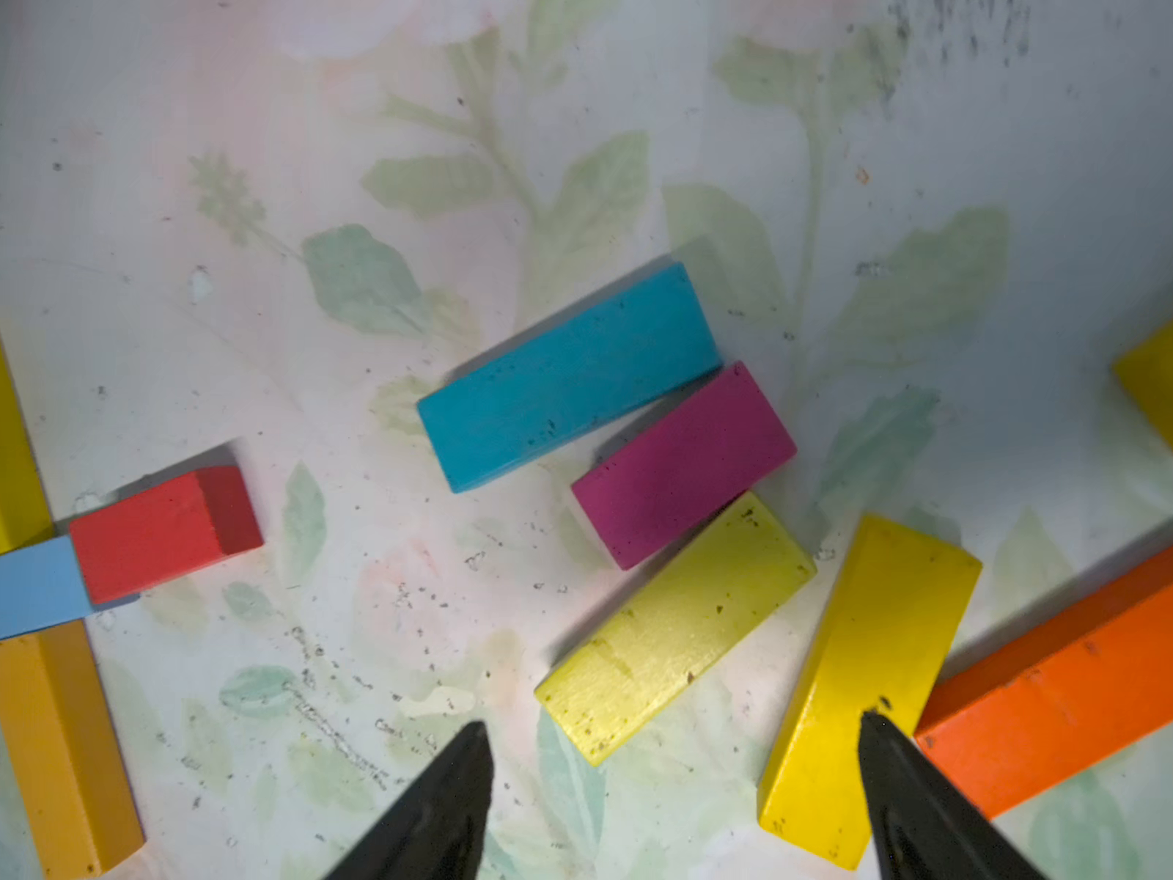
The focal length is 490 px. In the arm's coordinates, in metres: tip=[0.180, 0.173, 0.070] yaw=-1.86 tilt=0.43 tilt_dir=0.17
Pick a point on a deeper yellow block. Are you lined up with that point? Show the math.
Deeper yellow block: at (898, 603)
Spot straight below the gripper: (694, 627)
Error right in the picture: about 0.054 m
Error up in the picture: about 0.011 m
Picture right, in the arm's axes = (cos(yaw), sin(yaw)) = (cos(-1.86), sin(-1.86)) = (-0.285, -0.958)
Picture up, in the arm's axes = (-sin(yaw), cos(yaw)) = (0.958, -0.285)
Move = error right * picture right + error up * picture up = 0.054 * (-0.285, -0.958) + 0.011 * (0.958, -0.285) = (-0.005, -0.055) m
New position = tip + move = (0.180, 0.173) + (-0.005, -0.055) = (0.175, 0.118) m
Distance to move = sqrt((-0.005)^2 + (-0.055)^2) = 0.055 m
Lined up (within 0.02 m)? 0.055 >= 0.02, so no
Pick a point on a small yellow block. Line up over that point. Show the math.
Small yellow block: at (741, 566)
Spot straight below the gripper: (694, 627)
Error right in the picture: about 0.013 m
Error up in the picture: about 0.017 m
Picture right, in the arm's axes = (cos(yaw), sin(yaw)) = (cos(-1.86), sin(-1.86)) = (-0.285, -0.958)
Picture up, in the arm's axes = (-sin(yaw), cos(yaw)) = (0.958, -0.285)
Move = error right * picture right + error up * picture up = 0.013 * (-0.285, -0.958) + 0.017 * (0.958, -0.285) = (0.013, -0.017) m
New position = tip + move = (0.180, 0.173) + (0.013, -0.017) = (0.193, 0.156) m
Distance to move = sqrt(0.013^2 + (-0.017)^2) = 0.021 m
Lined up before moving (within 0.02 m)? 0.021 >= 0.02, so no
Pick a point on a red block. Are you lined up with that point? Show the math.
Red block: at (184, 523)
Spot straight below the gripper: (694, 627)
Error right in the picture: about -0.174 m
Error up in the picture: about 0.021 m
Picture right, in the arm's axes = (cos(yaw), sin(yaw)) = (cos(-1.86), sin(-1.86)) = (-0.285, -0.958)
Picture up, in the arm's axes = (-sin(yaw), cos(yaw)) = (0.958, -0.285)
Move = error right * picture right + error up * picture up = -0.174 * (-0.285, -0.958) + 0.021 * (0.958, -0.285) = (0.070, 0.161) m
New position = tip + move = (0.180, 0.173) + (0.070, 0.161) = (0.250, 0.334) m
Distance to move = sqrt(0.070^2 + 0.161^2) = 0.176 m
Lined up (within 0.02 m)? 0.176 >= 0.02, so no
